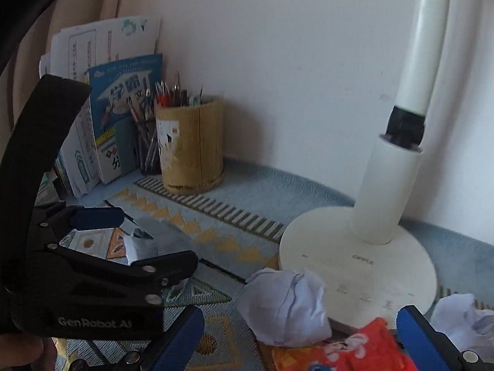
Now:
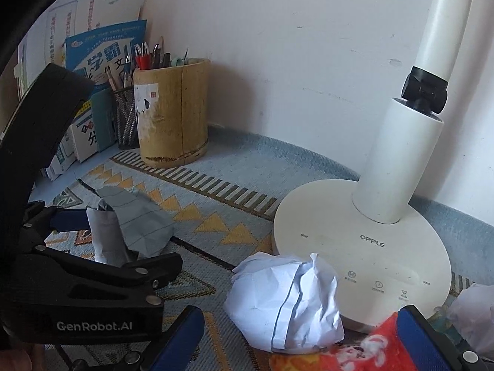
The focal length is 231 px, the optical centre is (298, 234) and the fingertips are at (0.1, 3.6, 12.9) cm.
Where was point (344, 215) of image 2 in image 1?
[340, 237]
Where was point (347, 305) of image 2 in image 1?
[338, 312]
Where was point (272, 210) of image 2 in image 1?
[279, 234]
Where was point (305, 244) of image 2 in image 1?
[305, 263]
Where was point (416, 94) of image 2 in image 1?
[397, 130]
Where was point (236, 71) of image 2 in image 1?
[247, 109]
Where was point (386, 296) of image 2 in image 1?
[373, 305]
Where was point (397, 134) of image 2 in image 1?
[382, 166]
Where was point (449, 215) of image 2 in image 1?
[440, 234]
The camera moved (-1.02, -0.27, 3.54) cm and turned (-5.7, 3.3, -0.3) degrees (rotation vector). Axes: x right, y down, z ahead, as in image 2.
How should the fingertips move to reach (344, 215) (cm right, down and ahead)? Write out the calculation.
In image 1: (340, 237)
Lens distortion: small
With the camera's turn undone = (340, 237) rotated by (5.7, -3.3, 0.3) degrees = (327, 214)
Parallax in x = 327 - 344 = -17 px
Pixels from centre = 327 - 298 = 29 px
Depth = (focal length * move right - pixels from centre * move ahead) / parallax = (231 * (-1.02) - 29 * 3.54) / (-17) = (-235.62 - 102.66) / (-17) = -338.28 / (-17) = 19.9 cm
Right of the camera = (x - centre x) * depth / focal length = (344 - 298) * 19.9 / 231 = 4.0 cm
Down from the camera = (y - centre y) * depth / focal length = (215 - 234) * 19.9 / 231 = -1.6 cm
From the fingertips = (right, down, depth) - fingertips = (4.0, -1.6, 19.9) - (0.1, 3.6, 12.9) = (3.9, -5.2, 7.0) cm
Between the fingers? no
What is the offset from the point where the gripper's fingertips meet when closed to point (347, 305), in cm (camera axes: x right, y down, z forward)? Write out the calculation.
In image 1: (338, 312)
Lens distortion: small
With the camera's turn undone = (338, 312) rotated by (5.7, -3.3, 0.3) degrees = (323, 287)
Parallax in x = 323 - 347 = -24 px
Pixels from centre = 323 - 298 = 25 px
Depth = (focal length * move right - pixels from centre * move ahead) / parallax = (231 * (-1.02) - 25 * 3.54) / (-24) = (-235.62 - 88.5) / (-24) = -324.12 / (-24) = 13.5 cm
Right of the camera: about 3.0 cm
Down from the camera: about 4.4 cm
From the fingertips = (right, down, depth) - fingertips = (3.0, 4.4, 13.5) - (0.1, 3.6, 12.9) = (2.9, 0.8, 0.6) cm
Between the fingers? maybe
